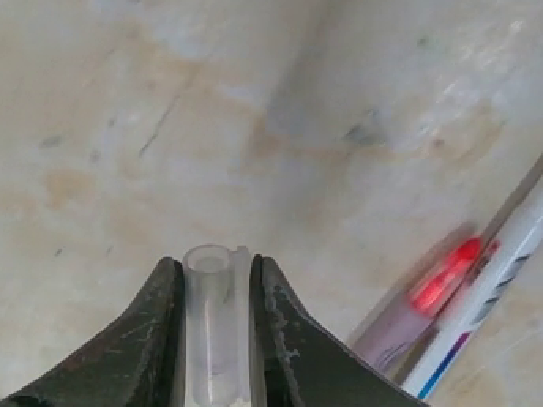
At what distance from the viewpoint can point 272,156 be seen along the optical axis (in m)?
0.18

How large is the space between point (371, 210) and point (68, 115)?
0.287 feet

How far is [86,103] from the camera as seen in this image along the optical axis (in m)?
0.18

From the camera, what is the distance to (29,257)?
0.687ft

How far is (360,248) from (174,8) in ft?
0.27

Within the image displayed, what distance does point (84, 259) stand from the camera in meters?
0.21

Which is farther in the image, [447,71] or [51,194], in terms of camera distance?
[51,194]

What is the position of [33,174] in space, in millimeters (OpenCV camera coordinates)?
(-69, -9, 196)

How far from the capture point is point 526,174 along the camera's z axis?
18.0cm

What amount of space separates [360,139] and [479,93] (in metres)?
0.03

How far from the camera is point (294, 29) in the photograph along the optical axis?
0.17m

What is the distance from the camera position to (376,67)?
6.75 inches

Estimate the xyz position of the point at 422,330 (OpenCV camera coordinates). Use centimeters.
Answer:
(4.2, 3.6, 19.5)

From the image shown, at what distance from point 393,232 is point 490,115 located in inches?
1.62

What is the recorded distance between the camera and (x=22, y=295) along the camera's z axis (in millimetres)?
216

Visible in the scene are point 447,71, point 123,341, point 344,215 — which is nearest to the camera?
point 123,341

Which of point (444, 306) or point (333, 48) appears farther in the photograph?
point (444, 306)

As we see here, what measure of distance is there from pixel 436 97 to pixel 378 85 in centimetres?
1.5

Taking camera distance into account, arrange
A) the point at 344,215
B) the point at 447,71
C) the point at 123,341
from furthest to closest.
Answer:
the point at 344,215
the point at 447,71
the point at 123,341

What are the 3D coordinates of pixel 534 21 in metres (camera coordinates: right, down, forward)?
(0.062, -0.043, 0.163)

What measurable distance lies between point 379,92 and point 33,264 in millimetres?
118

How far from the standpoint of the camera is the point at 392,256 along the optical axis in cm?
19.5

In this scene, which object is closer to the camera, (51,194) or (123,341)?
(123,341)
